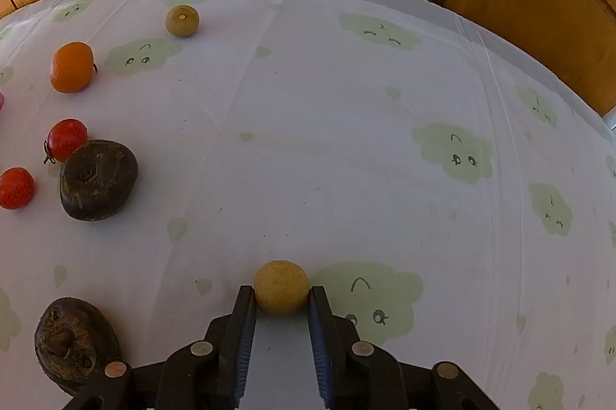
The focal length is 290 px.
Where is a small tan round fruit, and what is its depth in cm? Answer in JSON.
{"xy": [280, 283], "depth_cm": 10.9}
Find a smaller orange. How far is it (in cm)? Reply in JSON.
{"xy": [72, 66], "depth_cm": 13.5}
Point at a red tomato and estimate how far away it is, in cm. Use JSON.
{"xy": [67, 135], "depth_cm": 12.6}
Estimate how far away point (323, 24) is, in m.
0.181
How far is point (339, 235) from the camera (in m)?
0.134
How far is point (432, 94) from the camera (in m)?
0.165
